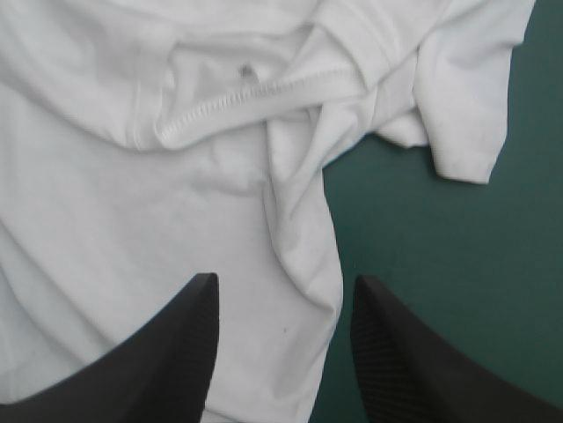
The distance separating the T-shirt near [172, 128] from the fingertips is 0.23 m.
